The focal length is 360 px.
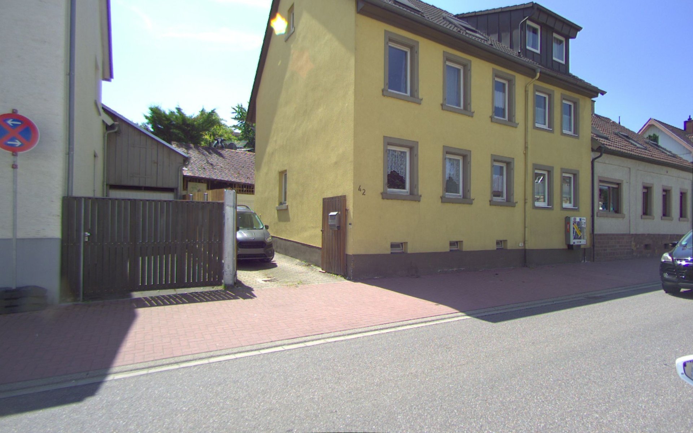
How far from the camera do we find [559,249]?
13776mm

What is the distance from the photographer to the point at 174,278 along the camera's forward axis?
7075 millimetres

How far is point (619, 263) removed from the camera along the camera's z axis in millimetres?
13264

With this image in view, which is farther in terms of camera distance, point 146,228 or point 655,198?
point 655,198

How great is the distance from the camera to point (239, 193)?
64.8 feet

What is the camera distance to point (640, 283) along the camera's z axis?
9785 mm

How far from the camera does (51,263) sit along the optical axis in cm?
598

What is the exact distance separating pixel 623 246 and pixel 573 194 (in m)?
4.64

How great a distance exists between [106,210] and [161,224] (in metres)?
0.93

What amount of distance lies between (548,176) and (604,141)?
404 cm

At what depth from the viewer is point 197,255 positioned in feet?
23.6

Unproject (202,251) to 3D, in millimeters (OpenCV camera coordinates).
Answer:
(-3012, 644, 7286)

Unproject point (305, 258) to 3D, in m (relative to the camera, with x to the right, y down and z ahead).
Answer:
(-1.37, 1.19, 11.16)

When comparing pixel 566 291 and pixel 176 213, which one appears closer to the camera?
pixel 176 213

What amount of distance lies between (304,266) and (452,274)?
420cm

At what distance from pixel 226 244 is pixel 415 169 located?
215 inches

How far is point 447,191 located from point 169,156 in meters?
11.1

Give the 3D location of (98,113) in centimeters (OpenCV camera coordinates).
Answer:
(-856, -346, 1214)

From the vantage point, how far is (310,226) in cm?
1089

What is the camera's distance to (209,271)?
729 centimetres

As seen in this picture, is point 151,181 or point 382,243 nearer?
point 382,243

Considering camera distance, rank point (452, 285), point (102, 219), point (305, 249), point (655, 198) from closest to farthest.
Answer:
point (102, 219)
point (452, 285)
point (305, 249)
point (655, 198)

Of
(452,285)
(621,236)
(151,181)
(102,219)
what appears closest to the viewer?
(102,219)
